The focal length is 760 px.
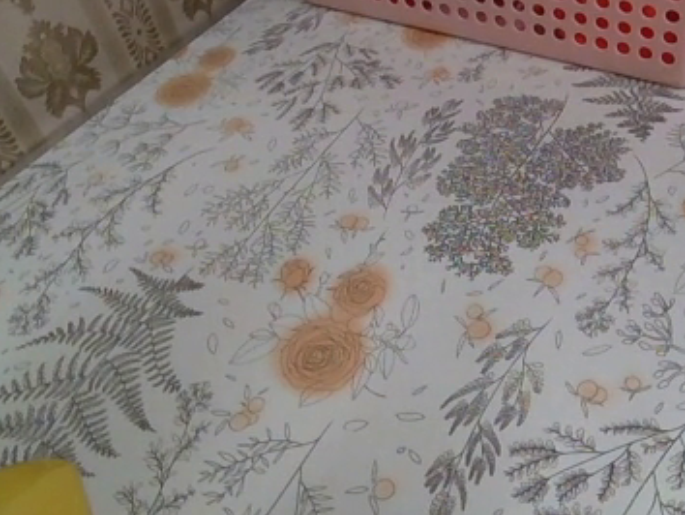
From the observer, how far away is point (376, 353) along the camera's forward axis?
14.46 inches

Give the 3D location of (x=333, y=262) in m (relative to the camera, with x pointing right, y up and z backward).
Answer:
(-0.004, -0.002, -0.412)

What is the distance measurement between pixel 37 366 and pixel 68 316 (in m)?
0.03

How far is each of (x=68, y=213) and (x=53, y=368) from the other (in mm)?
118

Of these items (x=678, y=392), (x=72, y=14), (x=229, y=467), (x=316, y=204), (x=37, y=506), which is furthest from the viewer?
(x=72, y=14)

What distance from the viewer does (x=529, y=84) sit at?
484 mm

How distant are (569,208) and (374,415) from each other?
0.520ft

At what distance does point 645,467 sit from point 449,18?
34.3 cm

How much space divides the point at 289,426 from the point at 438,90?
0.833 feet

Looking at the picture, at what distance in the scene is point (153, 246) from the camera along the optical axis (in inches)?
17.69

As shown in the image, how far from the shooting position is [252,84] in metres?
0.54

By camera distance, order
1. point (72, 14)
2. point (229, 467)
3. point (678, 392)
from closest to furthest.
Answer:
point (678, 392) → point (229, 467) → point (72, 14)

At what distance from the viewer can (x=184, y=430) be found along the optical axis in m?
0.36

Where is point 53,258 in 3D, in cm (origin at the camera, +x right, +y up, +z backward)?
(-16.5, 0.0, -46.0)

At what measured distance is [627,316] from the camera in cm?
34.9

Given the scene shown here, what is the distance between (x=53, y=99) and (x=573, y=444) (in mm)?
441

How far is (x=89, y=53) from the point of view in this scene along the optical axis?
22.77 inches

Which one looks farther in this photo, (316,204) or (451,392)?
(316,204)

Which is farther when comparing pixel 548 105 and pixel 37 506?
pixel 548 105

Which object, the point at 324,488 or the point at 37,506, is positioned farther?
the point at 324,488

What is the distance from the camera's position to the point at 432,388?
348 mm

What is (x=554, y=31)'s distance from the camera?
47.6 centimetres

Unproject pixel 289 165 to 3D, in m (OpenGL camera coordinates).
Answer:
(-0.032, 0.057, -0.475)
